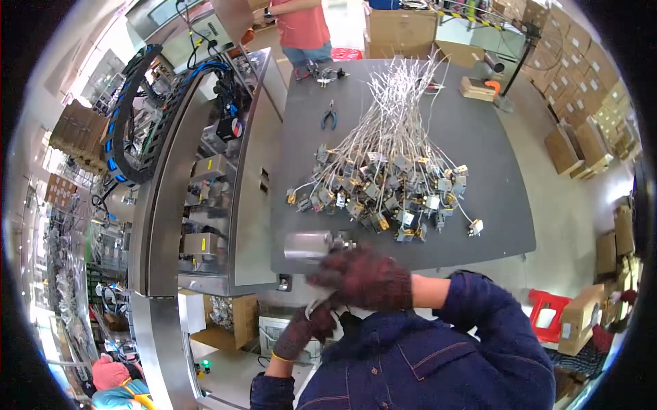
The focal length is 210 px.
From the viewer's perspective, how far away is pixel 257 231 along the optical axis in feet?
3.398

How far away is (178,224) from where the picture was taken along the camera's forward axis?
55.3cm

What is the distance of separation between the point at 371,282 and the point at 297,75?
1000mm

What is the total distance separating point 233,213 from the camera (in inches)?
32.22

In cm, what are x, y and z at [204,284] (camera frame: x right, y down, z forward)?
(-68.0, 40.9, 94.1)

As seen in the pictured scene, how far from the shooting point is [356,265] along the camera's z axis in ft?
1.018

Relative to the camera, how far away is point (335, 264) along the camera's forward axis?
0.340 meters

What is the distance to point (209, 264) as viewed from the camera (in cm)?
78.5

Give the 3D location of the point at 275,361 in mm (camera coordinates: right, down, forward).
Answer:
(-108, 301, 326)

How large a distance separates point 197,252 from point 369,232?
0.532m

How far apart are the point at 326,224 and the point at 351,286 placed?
366 mm

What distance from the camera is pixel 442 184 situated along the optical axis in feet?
1.727

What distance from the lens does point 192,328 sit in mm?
612

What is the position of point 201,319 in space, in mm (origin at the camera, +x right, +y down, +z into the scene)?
(-536, 458, 665)

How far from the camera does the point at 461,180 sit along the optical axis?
1.895 feet
